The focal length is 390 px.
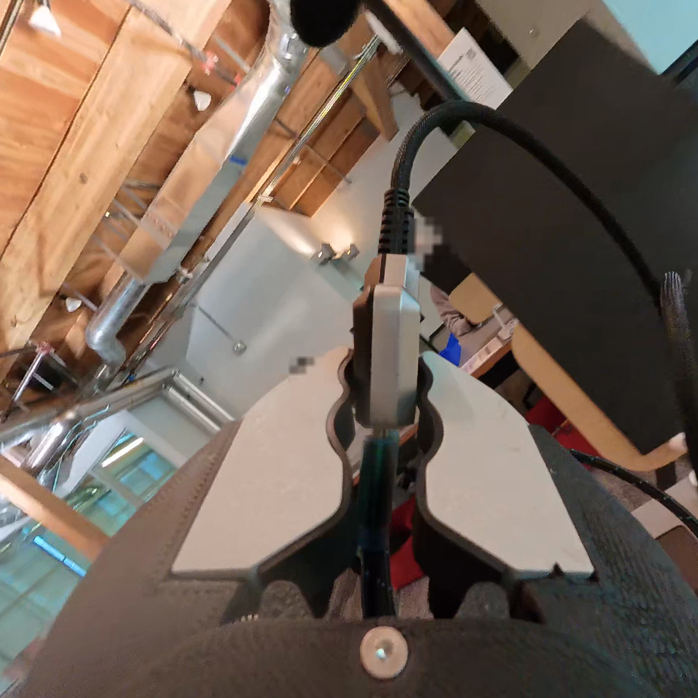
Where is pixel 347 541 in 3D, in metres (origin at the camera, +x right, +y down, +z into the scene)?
(0.000, 0.037, 0.074)

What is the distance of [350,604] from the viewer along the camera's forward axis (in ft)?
8.999

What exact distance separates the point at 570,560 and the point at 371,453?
6.3 cm

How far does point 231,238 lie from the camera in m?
4.665

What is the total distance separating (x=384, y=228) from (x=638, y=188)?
44.7 centimetres

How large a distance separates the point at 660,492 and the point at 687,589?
32.9 cm

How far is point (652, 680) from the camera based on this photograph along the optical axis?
0.043 metres

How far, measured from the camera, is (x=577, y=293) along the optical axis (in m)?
0.453

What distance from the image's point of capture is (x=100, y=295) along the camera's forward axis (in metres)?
4.658

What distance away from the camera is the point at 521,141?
0.194m

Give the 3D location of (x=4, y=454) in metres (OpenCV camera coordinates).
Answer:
(-3.334, 1.065, 4.181)

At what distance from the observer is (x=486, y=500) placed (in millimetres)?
70

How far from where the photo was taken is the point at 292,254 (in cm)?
479.3

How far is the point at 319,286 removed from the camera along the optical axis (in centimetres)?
481.6

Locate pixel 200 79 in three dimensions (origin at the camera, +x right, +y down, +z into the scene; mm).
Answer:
(-1133, -2111, 3471)
